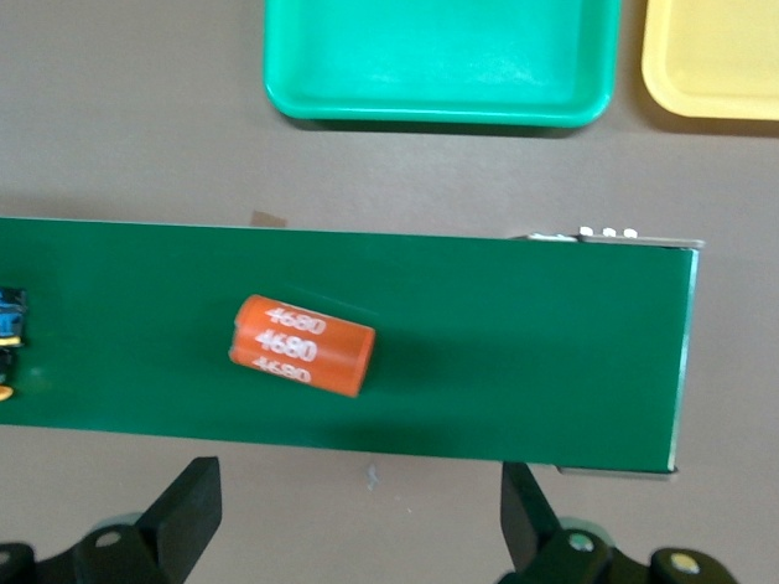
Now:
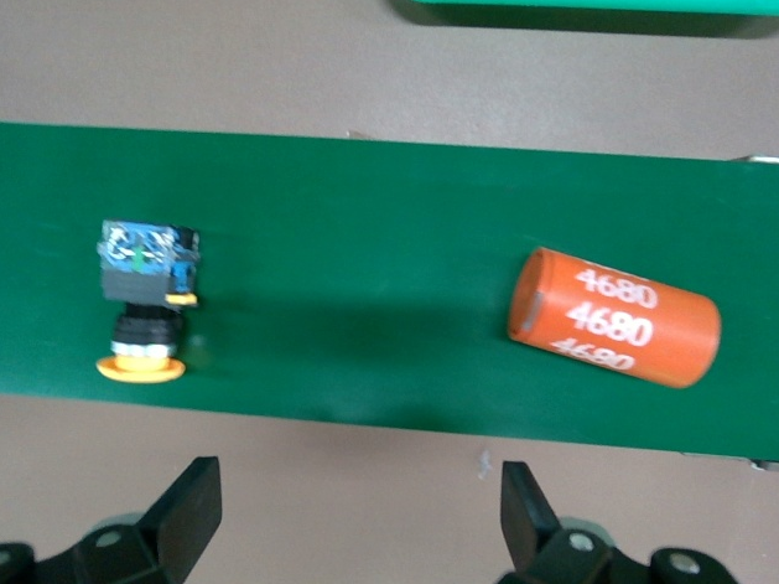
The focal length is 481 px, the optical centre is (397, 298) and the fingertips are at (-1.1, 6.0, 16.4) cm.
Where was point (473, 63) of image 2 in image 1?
[346, 158]
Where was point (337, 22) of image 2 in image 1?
[241, 128]
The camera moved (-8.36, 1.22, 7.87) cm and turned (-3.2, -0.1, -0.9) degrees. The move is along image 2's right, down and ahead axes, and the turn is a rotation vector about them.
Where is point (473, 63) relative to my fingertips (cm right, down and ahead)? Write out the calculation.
Same point in image 1: (346, 158)
Lens distortion: small
With the camera's turn undone = (346, 158) rotated by (3.2, 0.1, 0.9) degrees = (348, 128)
Disparity in x = 348 - 473 = -125 px
Pixels from centre = 348 - 397 = -49 px
Depth = (focal length * move right - pixels from centre * move ahead) / disparity = (481 * (-8.36) - (-49) * 7.87) / (-125) = (-4021.16 - (-385.63)) / (-125) = -3635.53 / (-125) = 29.1 cm
Right of the camera: about 4.7 cm
Down from the camera: about -14.3 cm
Offset = (right, down, depth) - fingertips = (4.7, -14.3, 29.1) - (-1.1, 6.0, 16.4) = (5.8, -20.3, 12.7) cm
Would the fingertips close on that exact spot? no
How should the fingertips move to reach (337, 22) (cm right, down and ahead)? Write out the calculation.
Same point in image 1: (241, 128)
Lens distortion: small
With the camera's turn undone = (241, 128) rotated by (3.2, 0.1, 0.9) degrees = (241, 95)
Disparity in x = 241 - 337 = -96 px
Pixels from centre = 241 - 397 = -156 px
Depth = (focal length * move right - pixels from centre * move ahead) / disparity = (481 * (-8.36) - (-156) * 7.87) / (-96) = (-4021.16 - (-1227.72)) / (-96) = -2793.44 / (-96) = 29.1 cm
Right of the camera = (x - centre x) * depth / focal length = (337 - 397) * 29.1 / 481 = -3.6 cm
Down from the camera = (y - centre y) * depth / focal length = (22 - 298) * 29.1 / 481 = -16.7 cm
Offset = (right, down, depth) - fingertips = (-3.6, -16.7, 29.1) - (-1.1, 6.0, 16.4) = (-2.5, -22.7, 12.7) cm
Would the fingertips close on that exact spot? no
